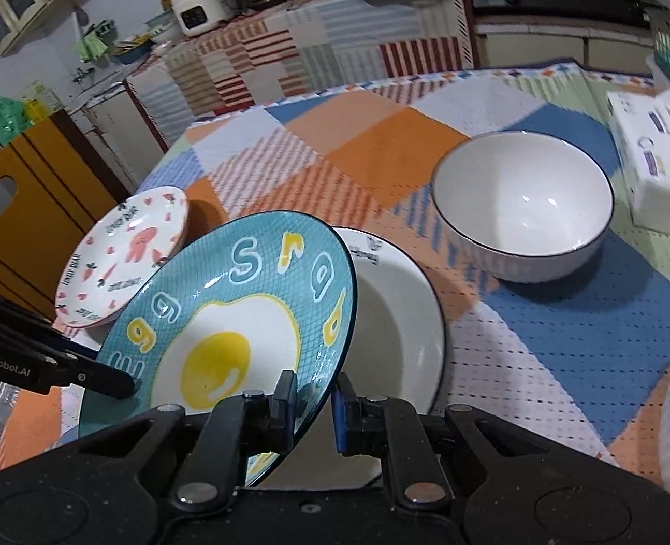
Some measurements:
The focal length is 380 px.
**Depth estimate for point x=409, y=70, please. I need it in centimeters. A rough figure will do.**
approx. 112 cm

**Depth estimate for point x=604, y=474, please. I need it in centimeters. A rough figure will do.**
approx. 5 cm

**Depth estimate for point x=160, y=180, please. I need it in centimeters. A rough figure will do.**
approx. 52 cm

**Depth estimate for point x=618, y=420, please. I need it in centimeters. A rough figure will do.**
approx. 16 cm

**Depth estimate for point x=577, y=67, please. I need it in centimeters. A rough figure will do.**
approx. 37 cm

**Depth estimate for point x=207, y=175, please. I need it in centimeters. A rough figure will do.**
approx. 47 cm

